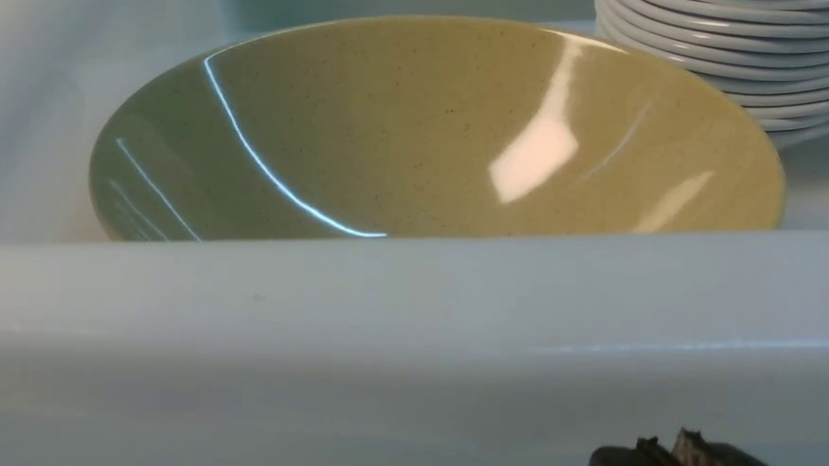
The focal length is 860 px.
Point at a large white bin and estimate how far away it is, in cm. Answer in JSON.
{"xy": [272, 428], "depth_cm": 12.6}
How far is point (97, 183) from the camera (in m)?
0.246
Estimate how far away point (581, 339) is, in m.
0.119
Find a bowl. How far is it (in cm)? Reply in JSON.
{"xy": [403, 127], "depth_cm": 35.7}
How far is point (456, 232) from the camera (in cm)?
34.8
